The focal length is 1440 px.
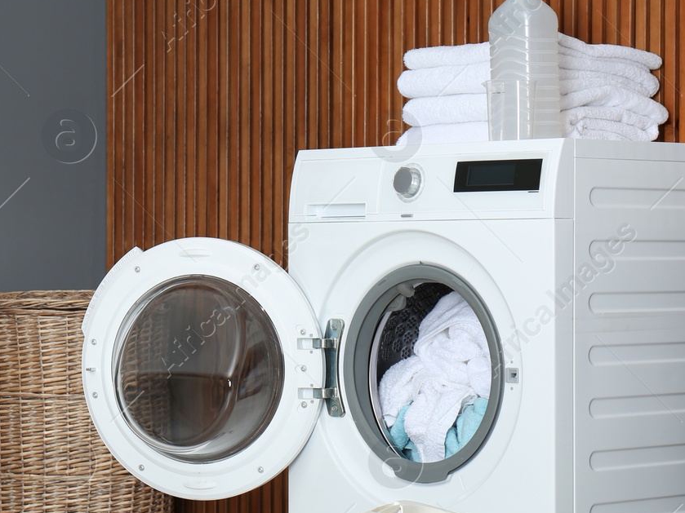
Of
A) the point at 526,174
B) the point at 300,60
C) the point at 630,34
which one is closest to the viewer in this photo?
the point at 526,174

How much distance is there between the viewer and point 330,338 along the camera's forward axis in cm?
281

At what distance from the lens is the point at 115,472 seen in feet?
11.5

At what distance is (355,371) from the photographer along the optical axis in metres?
2.78

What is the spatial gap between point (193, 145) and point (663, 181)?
5.24ft

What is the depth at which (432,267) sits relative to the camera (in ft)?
8.79

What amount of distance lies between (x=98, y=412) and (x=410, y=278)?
2.25 ft

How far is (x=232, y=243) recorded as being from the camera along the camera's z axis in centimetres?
279

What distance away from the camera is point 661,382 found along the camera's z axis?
8.73ft

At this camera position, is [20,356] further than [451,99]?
Yes

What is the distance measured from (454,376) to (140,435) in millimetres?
632

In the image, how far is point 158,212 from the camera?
13.1 feet

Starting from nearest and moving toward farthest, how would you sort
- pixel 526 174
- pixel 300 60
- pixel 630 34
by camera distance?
pixel 526 174 → pixel 630 34 → pixel 300 60

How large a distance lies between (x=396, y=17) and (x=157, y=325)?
104cm

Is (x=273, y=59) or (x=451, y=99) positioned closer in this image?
(x=451, y=99)

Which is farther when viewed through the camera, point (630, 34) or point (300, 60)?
point (300, 60)

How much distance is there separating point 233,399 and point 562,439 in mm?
744

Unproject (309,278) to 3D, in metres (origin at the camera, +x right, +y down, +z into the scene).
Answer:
(-0.07, 0.04, 2.86)

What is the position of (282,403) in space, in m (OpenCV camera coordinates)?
(-0.12, 0.29, 2.81)

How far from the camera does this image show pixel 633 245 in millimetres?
2625

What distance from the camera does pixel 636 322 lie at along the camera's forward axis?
8.63 feet

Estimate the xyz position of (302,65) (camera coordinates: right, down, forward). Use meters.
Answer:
(-0.10, -0.49, 3.70)

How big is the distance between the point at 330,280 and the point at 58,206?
1436 millimetres
